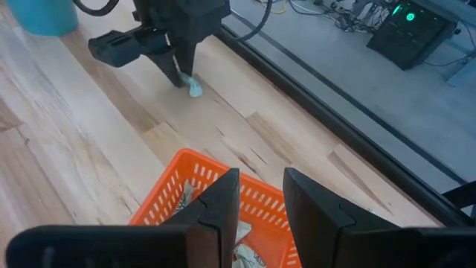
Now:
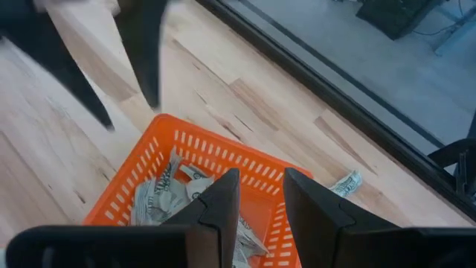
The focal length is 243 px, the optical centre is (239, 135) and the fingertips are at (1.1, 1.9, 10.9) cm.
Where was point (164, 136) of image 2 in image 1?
[185, 169]
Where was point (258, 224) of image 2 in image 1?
[272, 261]
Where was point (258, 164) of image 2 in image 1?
[274, 200]
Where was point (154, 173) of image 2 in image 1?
[172, 205]
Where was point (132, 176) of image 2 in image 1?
[153, 207]
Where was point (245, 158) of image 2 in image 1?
[261, 194]
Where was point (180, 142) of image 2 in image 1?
[199, 175]
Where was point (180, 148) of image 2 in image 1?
[199, 181]
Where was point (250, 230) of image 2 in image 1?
[264, 267]
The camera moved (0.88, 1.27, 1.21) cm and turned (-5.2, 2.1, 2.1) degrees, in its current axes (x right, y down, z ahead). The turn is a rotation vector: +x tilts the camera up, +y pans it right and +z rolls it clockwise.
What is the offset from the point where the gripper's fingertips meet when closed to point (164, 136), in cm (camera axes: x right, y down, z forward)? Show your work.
In image 1: (185, 169)
Lens distortion: small
With the camera's turn undone = (185, 169) rotated by (5.2, -2.1, -2.1) degrees = (177, 149)
Shift in x = 177 - 164 = 13 px
Pixels from centre = 177 - 239 = -62 px
Depth = (focal length * move right - pixels from centre * move ahead) / shift = (243 * 0.88 - (-62) * 1.21) / 13 = (213.84 - (-75.02)) / 13 = 288.86 / 13 = 22.2 cm
Right of the camera = (x - centre x) * depth / focal length = (164 - 239) * 22.2 / 243 = -6.9 cm
Down from the camera = (y - centre y) * depth / focal length = (136 - 135) * 22.2 / 243 = 0.1 cm
From the fingertips = (right, down, depth) - fingertips = (-6.9, 0.1, 22.2) - (1.1, 1.9, 10.9) = (-8.0, -1.8, 11.3) cm
Is that point where the fingertips would close? no
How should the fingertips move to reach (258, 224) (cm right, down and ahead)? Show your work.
In image 1: (272, 261)
Lens distortion: small
With the camera's turn undone = (272, 261) rotated by (5.2, -2.1, -2.1) degrees = (266, 233)
Shift in y = 233 - 224 = 9 px, too small to triangulate
Estimated depth: about 24.0 cm
Right of the camera = (x - centre x) * depth / focal length = (258 - 239) * 24.0 / 243 = 1.9 cm
Down from the camera = (y - centre y) * depth / focal length = (224 - 135) * 24.0 / 243 = 8.8 cm
From the fingertips = (right, down, depth) - fingertips = (1.9, 8.8, 24.0) - (1.1, 1.9, 10.9) = (0.8, 6.9, 13.1) cm
Is that point where the fingertips would close? no
